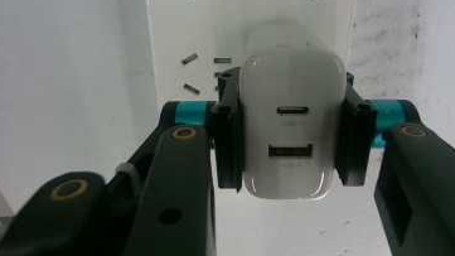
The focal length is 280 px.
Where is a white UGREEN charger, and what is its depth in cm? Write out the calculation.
Pixel: (293, 72)
Endpoints: (243, 110), (340, 110)
Apparent size = 340 - 243 = 97 px
Physical size ~ 2.6 cm
Depth = focal length * physical size / apparent size = 280 * 2.6 / 97 = 7.5 cm
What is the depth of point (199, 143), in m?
0.064
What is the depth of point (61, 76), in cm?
14.9
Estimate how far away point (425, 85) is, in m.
0.160
